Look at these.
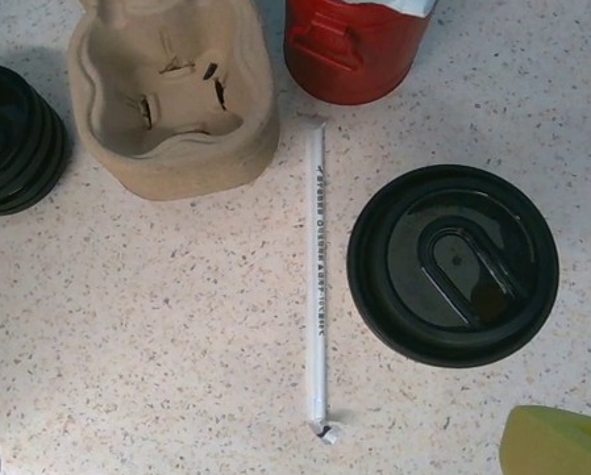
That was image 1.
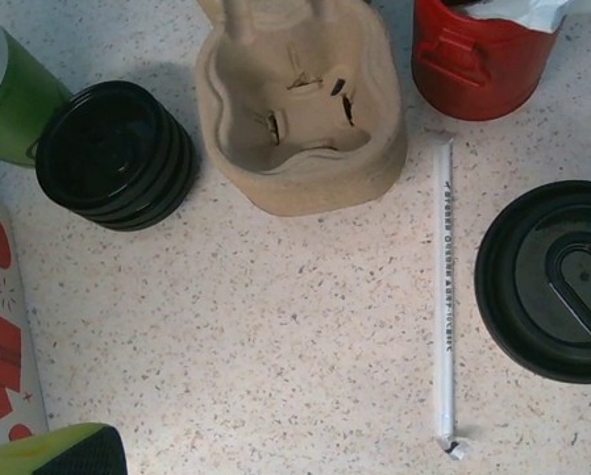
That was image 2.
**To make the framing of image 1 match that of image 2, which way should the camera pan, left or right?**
Left.

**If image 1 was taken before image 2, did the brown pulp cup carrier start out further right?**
No.

